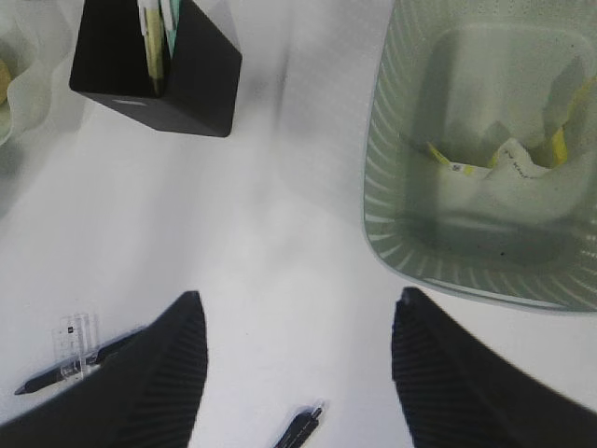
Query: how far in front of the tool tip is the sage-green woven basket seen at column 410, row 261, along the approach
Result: 14.3 cm
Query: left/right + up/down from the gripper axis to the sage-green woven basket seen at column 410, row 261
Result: Right by 7.4 cm, then down by 7.5 cm
